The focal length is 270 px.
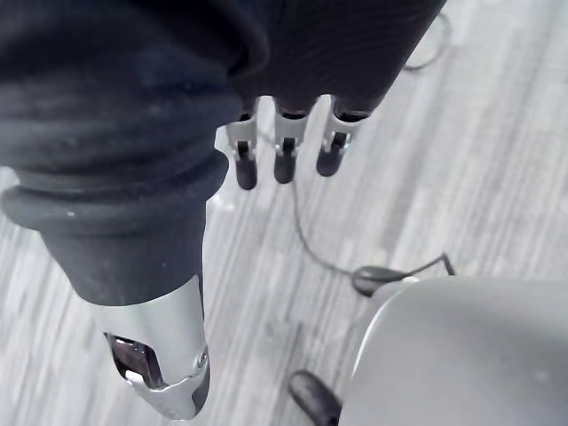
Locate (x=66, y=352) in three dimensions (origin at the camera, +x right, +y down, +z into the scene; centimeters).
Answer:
(-65.3, 39.9, 81.7)

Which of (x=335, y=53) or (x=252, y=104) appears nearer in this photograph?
(x=335, y=53)

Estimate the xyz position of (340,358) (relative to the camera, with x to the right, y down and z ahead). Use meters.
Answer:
(0.134, 0.290, 0.578)

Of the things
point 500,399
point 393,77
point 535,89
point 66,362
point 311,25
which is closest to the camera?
point 311,25

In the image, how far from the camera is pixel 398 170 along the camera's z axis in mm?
576

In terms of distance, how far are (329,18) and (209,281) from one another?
27.09 inches

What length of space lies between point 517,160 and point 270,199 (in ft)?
1.649

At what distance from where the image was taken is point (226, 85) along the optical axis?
62mm

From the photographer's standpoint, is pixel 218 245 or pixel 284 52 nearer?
pixel 284 52

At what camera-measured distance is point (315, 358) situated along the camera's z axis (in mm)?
593

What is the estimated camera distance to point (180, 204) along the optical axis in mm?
64

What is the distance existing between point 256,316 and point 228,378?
16.8 centimetres

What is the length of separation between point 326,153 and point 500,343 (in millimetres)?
164

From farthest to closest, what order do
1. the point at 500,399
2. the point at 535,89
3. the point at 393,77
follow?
the point at 535,89 > the point at 500,399 > the point at 393,77

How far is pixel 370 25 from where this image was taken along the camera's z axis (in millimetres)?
65

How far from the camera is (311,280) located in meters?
0.612

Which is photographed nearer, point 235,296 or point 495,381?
point 495,381

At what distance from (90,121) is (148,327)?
0.175ft

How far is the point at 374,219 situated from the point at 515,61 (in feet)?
1.346

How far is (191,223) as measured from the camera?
70mm

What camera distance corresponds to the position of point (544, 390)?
0.132 meters

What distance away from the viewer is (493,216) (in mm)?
526

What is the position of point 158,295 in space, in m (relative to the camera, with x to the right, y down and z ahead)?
(-0.032, 0.019, 0.071)
